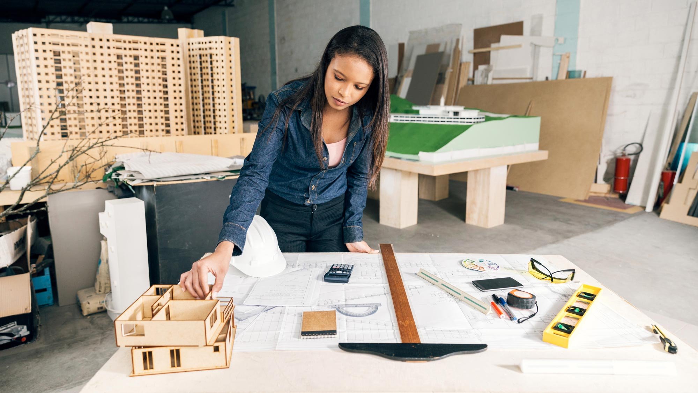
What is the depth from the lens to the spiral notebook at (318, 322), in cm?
94.3
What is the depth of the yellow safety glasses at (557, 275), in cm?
123.0
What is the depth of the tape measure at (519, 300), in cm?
103.2
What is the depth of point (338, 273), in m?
1.20
